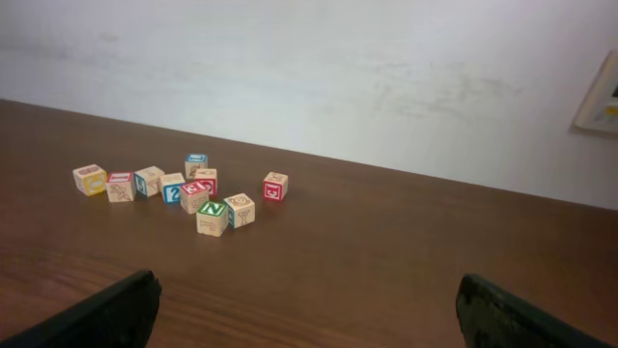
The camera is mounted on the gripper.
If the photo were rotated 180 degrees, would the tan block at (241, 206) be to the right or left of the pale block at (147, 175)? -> left
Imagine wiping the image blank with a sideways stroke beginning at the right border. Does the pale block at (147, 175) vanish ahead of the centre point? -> no
